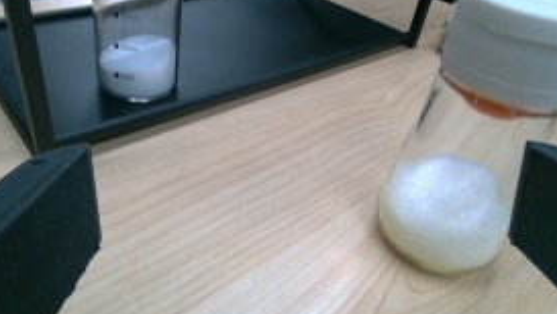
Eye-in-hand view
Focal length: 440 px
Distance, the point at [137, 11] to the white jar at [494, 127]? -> 0.225 m
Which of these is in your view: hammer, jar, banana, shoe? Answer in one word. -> Jar
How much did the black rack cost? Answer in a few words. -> Can't tell from the photo.
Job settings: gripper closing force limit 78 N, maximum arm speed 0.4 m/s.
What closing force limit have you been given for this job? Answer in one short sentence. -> The closing force limit is 78 N.
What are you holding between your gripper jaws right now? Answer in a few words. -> Nothing, the jaws are open.
